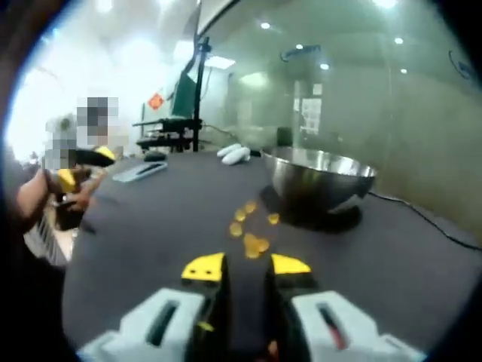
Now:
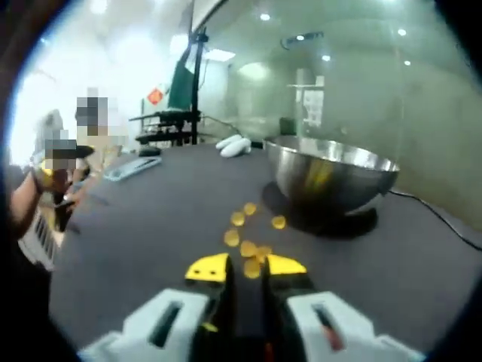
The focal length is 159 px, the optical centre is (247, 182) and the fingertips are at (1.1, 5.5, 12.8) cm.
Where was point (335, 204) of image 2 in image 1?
[323, 205]
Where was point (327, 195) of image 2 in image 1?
[317, 197]
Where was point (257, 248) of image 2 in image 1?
[257, 240]
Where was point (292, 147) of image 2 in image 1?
[285, 158]
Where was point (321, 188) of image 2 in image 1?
[311, 192]
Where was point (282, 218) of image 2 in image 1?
[277, 215]
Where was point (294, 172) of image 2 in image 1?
[288, 178]
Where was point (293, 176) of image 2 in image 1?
[286, 182]
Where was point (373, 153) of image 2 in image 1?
[356, 161]
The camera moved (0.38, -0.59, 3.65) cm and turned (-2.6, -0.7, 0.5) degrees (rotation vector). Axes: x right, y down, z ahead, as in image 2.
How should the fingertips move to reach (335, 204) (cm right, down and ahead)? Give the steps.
Match in image 1: (323, 205)
Lens distortion: too large to triangulate
Estimated depth ≈ 13.7 cm
Right of the camera ≈ 8.6 cm
Down from the camera ≈ 2.1 cm
Offset = (right, down, depth) - fingertips = (8.6, 2.1, 13.7) - (1.1, 5.5, 12.8) = (7.5, -3.4, 0.9) cm
Between the fingers? no
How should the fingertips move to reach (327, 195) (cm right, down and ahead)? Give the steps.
Match in image 1: (317, 197)
Lens distortion: too large to triangulate
Estimated depth ≈ 13.4 cm
Right of the camera ≈ 7.5 cm
Down from the camera ≈ 1.2 cm
Offset = (right, down, depth) - fingertips = (7.5, 1.2, 13.4) - (1.1, 5.5, 12.8) = (6.4, -4.3, 0.6) cm
Between the fingers? no
